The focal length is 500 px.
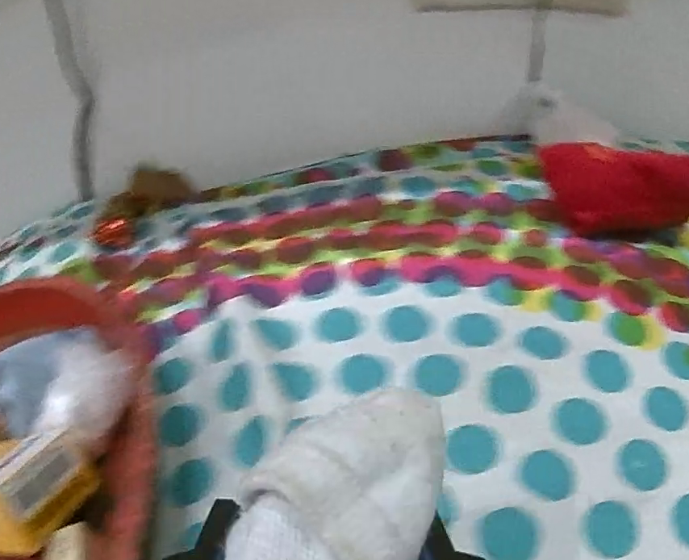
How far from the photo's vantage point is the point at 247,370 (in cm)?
22.7

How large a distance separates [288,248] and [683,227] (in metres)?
0.271

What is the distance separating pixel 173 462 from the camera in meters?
0.204

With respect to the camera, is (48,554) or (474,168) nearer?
(48,554)

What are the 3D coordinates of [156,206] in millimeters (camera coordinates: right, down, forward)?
(-155, -66, 394)

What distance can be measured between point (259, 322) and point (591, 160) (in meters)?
0.220

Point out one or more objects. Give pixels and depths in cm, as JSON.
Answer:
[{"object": "rolled white sock", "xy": [342, 516], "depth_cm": 9.1}, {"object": "red basket", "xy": [135, 387], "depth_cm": 19.1}, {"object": "yellow box", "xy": [6, 500], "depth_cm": 13.4}]

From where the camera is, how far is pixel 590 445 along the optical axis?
18.2 cm

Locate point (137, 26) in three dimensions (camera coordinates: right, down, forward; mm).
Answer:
(-146, -196, 311)

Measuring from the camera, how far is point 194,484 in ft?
0.633

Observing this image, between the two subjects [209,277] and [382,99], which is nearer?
[209,277]

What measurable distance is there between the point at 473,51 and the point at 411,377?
10.36 inches

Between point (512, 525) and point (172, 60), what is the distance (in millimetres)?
366

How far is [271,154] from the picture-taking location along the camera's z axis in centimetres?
39.5

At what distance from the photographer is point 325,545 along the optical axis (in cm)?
8.6

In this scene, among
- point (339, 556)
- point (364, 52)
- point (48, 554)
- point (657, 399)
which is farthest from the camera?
point (364, 52)

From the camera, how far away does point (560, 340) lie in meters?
0.228

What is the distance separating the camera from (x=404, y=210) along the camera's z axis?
33.0cm
